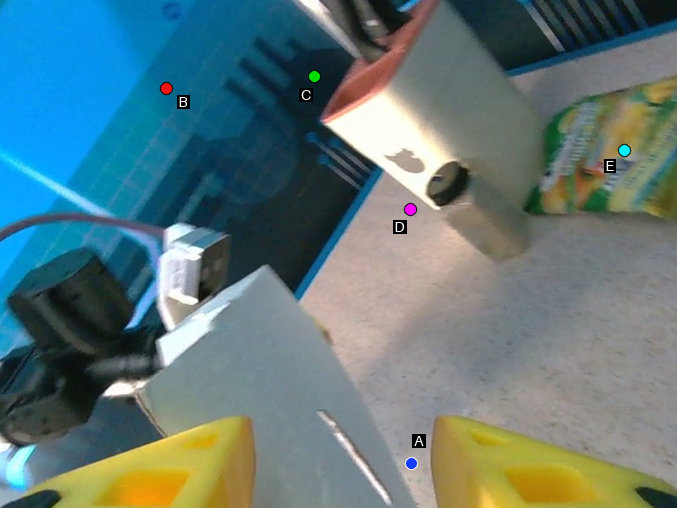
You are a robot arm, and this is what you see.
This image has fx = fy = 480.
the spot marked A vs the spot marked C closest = spot marked A
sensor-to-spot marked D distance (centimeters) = 69
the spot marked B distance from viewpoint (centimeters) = 76
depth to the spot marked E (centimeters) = 37
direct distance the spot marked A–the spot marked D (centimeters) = 37
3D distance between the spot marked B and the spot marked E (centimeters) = 66
